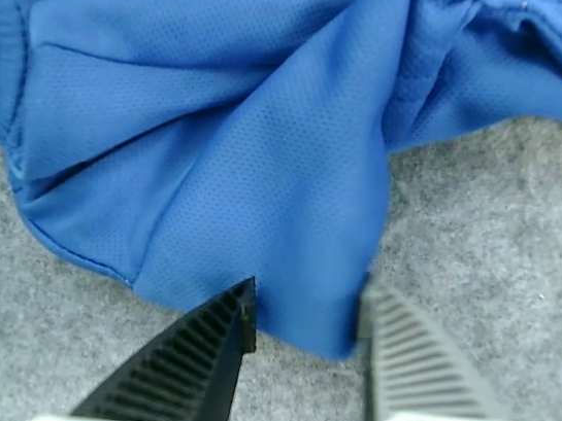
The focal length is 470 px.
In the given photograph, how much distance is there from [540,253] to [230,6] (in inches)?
4.52

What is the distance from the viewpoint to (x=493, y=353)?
5.83 inches

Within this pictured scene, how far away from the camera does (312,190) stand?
11.8 centimetres

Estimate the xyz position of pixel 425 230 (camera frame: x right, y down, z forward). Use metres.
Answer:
(0.044, 0.006, 0.143)

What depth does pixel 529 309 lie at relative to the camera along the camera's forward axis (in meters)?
0.146

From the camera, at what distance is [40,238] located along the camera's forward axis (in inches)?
5.33

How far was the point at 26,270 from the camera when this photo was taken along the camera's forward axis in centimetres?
15.2

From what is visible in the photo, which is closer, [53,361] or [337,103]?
[337,103]

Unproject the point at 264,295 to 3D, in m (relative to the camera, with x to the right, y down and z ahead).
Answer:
(-0.005, 0.024, 0.129)

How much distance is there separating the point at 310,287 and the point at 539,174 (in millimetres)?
79

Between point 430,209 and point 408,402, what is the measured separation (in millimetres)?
74

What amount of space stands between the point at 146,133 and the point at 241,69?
0.108ft

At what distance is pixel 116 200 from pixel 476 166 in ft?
0.352

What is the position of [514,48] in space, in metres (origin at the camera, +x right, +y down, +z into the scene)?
(0.058, -0.040, 0.119)

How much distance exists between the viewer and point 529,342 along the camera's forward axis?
148 mm

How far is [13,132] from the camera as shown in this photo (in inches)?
5.07

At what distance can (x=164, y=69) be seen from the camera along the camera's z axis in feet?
0.411

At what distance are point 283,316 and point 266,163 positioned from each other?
0.042m

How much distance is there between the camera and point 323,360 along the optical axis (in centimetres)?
14.9
